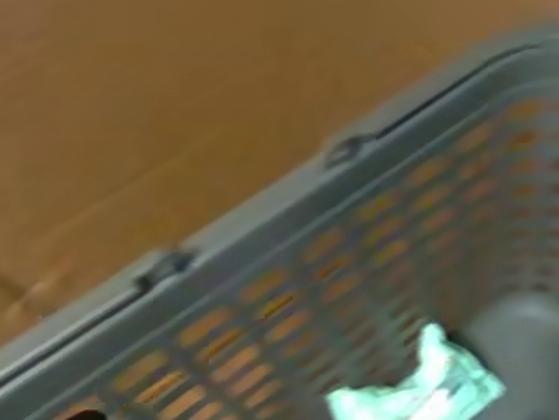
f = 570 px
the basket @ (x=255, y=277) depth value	28.3 centimeters.
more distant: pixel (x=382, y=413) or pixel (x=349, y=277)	Pixel (x=382, y=413).
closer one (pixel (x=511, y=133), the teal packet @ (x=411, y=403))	Pixel (x=511, y=133).
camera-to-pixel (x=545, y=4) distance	44.9 centimeters.
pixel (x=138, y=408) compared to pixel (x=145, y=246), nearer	Pixel (x=138, y=408).
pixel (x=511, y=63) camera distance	28.5 centimeters.
